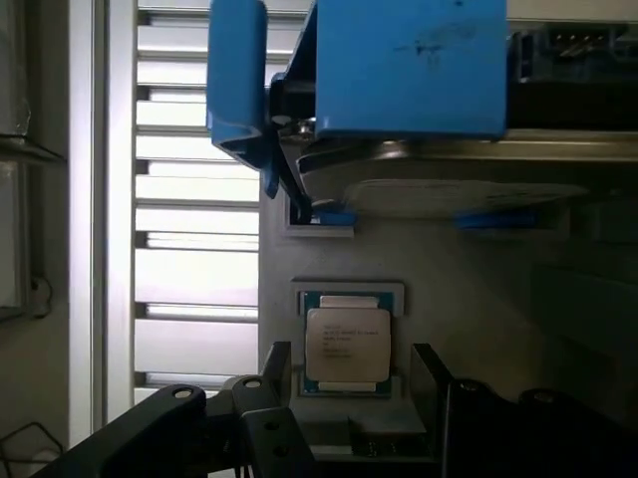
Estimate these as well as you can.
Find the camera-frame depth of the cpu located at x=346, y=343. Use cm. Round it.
20 centimetres
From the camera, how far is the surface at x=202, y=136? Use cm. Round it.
21 centimetres
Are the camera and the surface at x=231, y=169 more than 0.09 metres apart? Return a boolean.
True
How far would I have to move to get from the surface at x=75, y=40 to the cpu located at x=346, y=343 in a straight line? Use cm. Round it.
22 centimetres
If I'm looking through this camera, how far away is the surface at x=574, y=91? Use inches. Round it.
2 inches
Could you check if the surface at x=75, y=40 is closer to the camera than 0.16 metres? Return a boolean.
False
